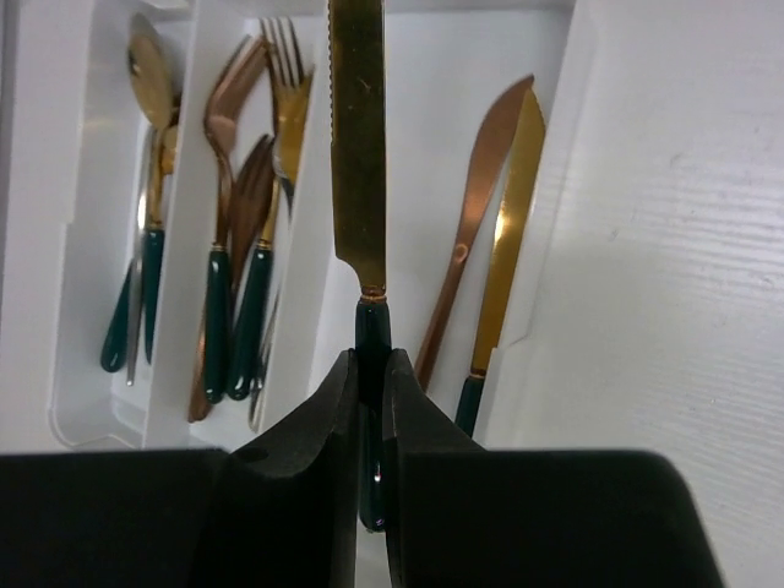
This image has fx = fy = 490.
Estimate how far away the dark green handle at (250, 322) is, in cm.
26.2
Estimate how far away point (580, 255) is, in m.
0.190
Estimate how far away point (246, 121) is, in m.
0.258
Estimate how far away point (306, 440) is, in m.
0.080
